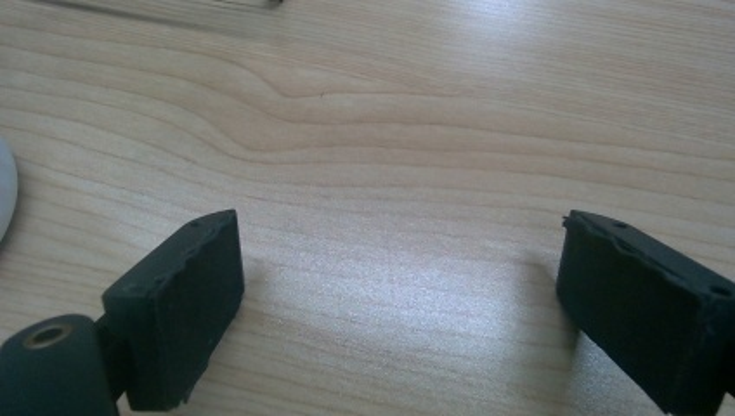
does the spot at column 578, row 269 exceed 5 centimetres in distance from the camera
Reply YES or NO. YES
does the spot at column 683, row 312 exceed 10 centimetres in distance from the camera
Reply YES or NO. NO
does the spot at column 238, row 293 exceed 17 centimetres in distance from the camera
Reply YES or NO. NO
does the spot at column 453, row 175 exceed 6 centimetres in distance from the camera
Reply YES or NO. YES
does the spot at column 486, row 174 exceed 6 centimetres in distance from the camera
Reply YES or NO. YES
